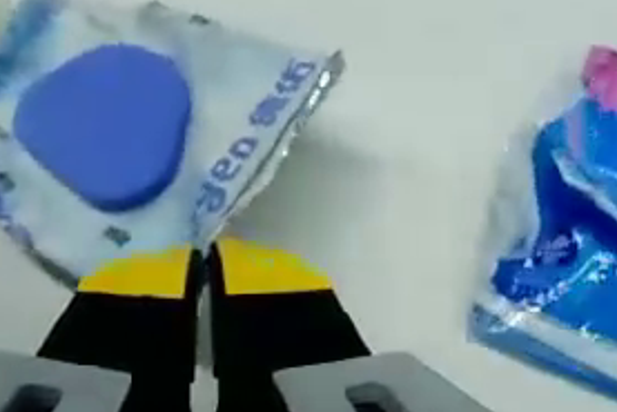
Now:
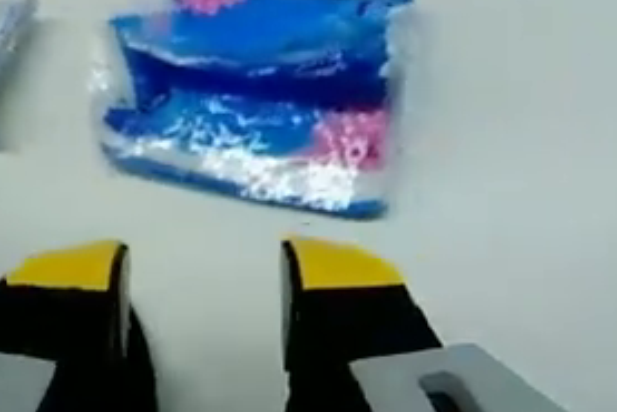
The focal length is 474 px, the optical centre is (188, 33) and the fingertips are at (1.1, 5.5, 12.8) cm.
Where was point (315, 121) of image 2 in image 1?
out of view
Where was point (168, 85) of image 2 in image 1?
[572, 229]
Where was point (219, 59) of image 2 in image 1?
out of view
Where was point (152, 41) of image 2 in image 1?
[590, 174]
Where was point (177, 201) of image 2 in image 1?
[539, 387]
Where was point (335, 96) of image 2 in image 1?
out of view
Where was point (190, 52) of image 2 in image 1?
out of view
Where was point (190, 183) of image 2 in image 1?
[564, 373]
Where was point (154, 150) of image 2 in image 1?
[535, 321]
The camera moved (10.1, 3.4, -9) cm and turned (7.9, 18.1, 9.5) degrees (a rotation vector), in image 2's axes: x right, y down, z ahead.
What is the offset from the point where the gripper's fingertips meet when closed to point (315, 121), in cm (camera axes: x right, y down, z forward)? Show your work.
Match in image 1: out of view, so can't triangulate
Depth by eye ≈ 17.2 cm
Right of the camera ≈ 4.8 cm
Down from the camera ≈ 3.3 cm
Offset = (right, down, depth) - fingertips = (4.8, 3.3, 17.2) - (1.1, 5.5, 12.8) = (3.7, -2.2, 4.4) cm
Is that point where the fingertips would close? no
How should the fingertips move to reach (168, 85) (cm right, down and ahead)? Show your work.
Match in image 1: (572, 229)
Lens distortion: too large to triangulate
Depth by eye ≈ 20.8 cm
Right of the camera = (x - centre x) × depth / focal length = (168 - 188) × 20.8 / 474 = -0.9 cm
Down from the camera = (y - centre y) × depth / focal length = (85 - 33) × 20.8 / 474 = 2.3 cm
Offset = (right, down, depth) - fingertips = (-0.9, 2.3, 20.8) - (1.1, 5.5, 12.8) = (-2.0, -3.2, 8.0) cm
Is that point where the fingertips would close? no
